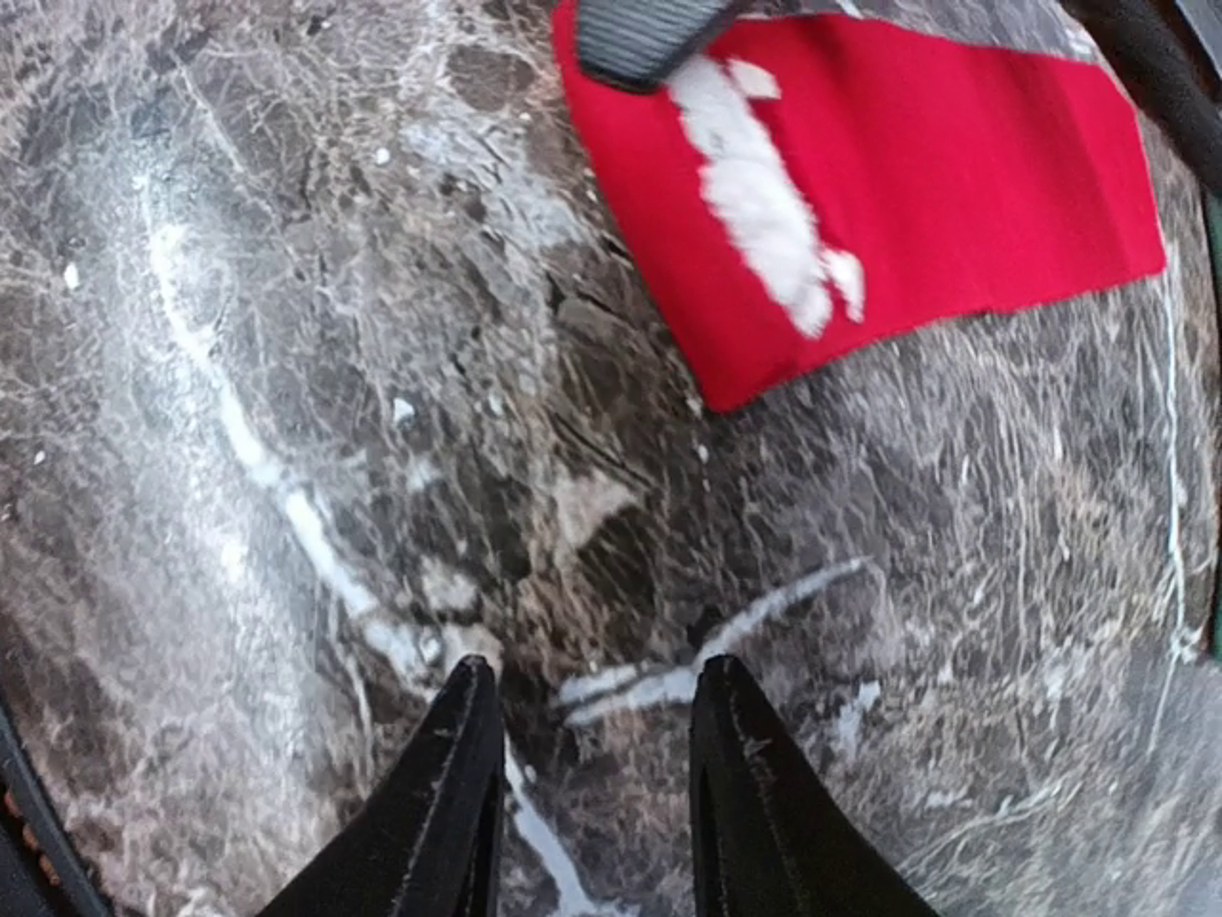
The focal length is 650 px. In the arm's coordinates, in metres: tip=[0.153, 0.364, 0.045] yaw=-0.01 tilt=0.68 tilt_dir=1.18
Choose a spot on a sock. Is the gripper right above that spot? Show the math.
Sock: pixel (837, 182)
Spot straight below the gripper: (544, 631)
Offset right in the image ≈ 0.059 m
Offset up in the image ≈ 0.089 m
Image right, in the arm's axes = (cos(yaw), sin(yaw)) = (cos(-0.01), sin(-0.01)) = (1.000, -0.010)
Image up, in the arm's axes = (-sin(yaw), cos(yaw)) = (0.010, 1.000)
Move = offset right × image right + offset up × image up = 0.059 × (1.000, -0.010) + 0.089 × (0.010, 1.000) = (0.060, 0.088) m
Target = tip + move = (0.153, 0.364) + (0.060, 0.088) = (0.213, 0.452) m
Distance to move = √(0.060² + 0.088²) = 0.107 m
Lined up (within 0.02 m)? 0.107 ≥ 0.02, so no
